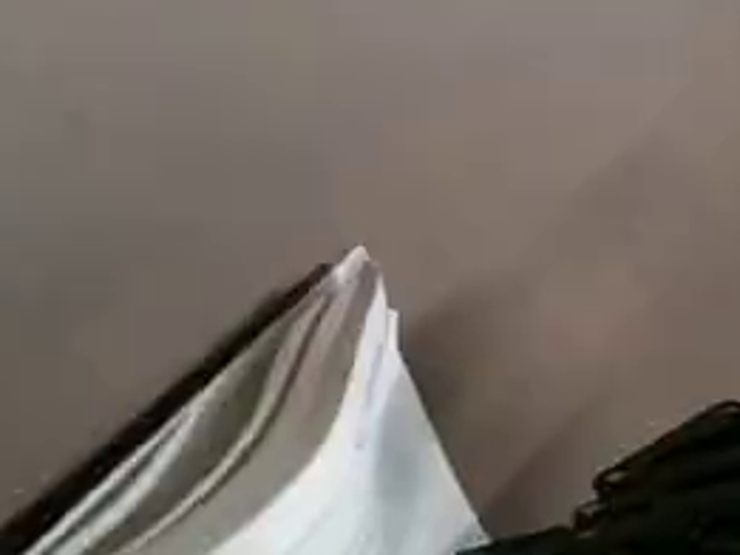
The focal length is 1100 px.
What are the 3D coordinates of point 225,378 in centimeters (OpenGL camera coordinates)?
(-3.4, -2.5, -27.3)

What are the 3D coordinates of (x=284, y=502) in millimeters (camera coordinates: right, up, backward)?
(-18, -50, -247)

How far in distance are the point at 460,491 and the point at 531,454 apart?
42mm

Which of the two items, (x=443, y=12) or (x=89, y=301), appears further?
(x=443, y=12)

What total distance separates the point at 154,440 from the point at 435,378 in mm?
109

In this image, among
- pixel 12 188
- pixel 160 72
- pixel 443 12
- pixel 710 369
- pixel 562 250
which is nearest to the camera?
pixel 12 188

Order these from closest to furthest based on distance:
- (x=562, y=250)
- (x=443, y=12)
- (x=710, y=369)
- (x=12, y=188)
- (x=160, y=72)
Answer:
1. (x=12, y=188)
2. (x=160, y=72)
3. (x=443, y=12)
4. (x=562, y=250)
5. (x=710, y=369)

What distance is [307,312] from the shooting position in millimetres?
294

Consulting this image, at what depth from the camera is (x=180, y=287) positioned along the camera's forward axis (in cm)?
27.6

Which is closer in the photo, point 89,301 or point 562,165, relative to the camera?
point 89,301

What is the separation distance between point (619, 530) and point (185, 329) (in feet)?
0.409

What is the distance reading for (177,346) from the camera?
272mm

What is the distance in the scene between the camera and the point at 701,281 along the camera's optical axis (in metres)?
0.483

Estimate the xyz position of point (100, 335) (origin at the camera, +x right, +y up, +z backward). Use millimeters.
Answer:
(-58, -13, -257)

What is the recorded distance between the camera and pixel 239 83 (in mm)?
301

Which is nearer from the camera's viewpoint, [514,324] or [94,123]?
[94,123]

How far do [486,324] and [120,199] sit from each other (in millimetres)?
137

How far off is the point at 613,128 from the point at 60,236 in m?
0.254

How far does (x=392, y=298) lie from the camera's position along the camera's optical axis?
0.331 metres

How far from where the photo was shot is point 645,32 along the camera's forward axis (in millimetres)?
476

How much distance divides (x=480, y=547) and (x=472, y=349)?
66mm

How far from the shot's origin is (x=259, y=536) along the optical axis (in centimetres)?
23.9

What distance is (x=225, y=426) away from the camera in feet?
0.873
